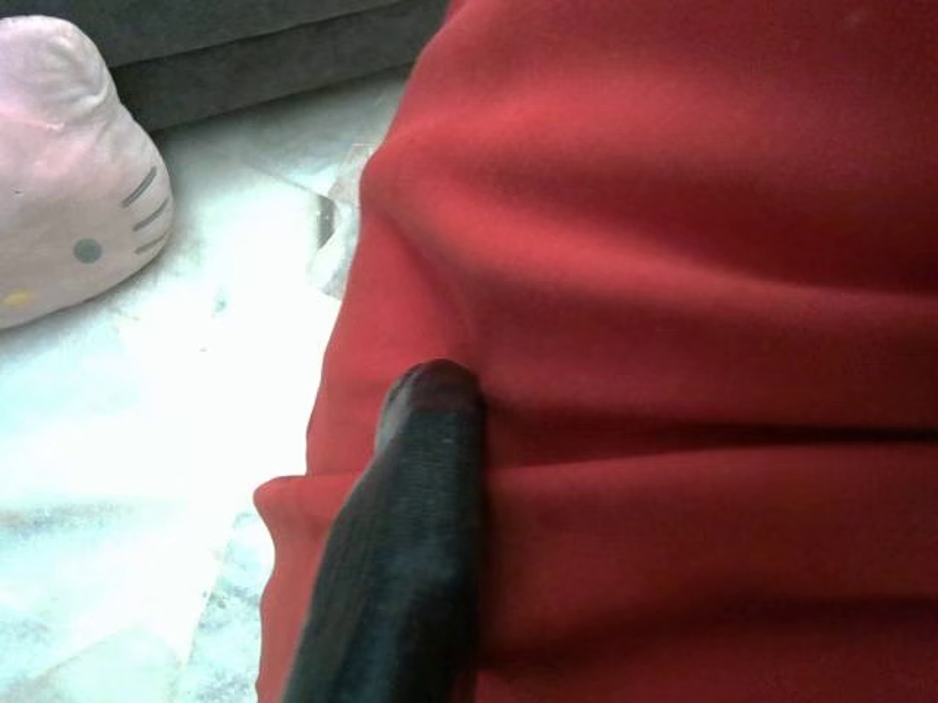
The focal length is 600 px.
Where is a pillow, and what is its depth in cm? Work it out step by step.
Location: (74, 163)
Edges: (87, 37), (87, 299)
Size in the image = 299 − 37 = 262 px
Physical size ≈ 31.2 cm
Distance = focal length × physical size / size in the image = 600 × 31.2 / 262 = 71.5 cm
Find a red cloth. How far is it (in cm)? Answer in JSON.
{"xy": [660, 293], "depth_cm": 6.5}
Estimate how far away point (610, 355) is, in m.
0.068
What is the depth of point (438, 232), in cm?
8.8
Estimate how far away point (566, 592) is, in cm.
6.6
